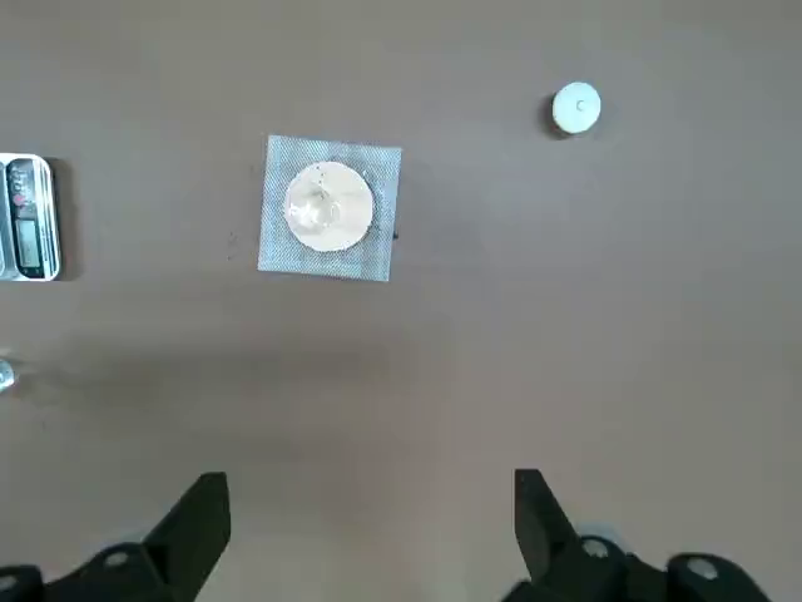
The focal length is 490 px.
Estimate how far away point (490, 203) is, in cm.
57.7
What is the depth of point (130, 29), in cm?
55.3
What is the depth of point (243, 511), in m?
0.649
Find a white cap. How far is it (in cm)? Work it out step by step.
Pixel: (578, 103)
Edge pixels: (560, 91), (593, 125)
Size in pixels = sqrt((593 - 560)^2 + (125 - 91)^2) = 47 px
True size: about 5.1 cm
Depth = focal length * true size / size in pixels = 490 * 5.1 / 47 = 53.2 cm
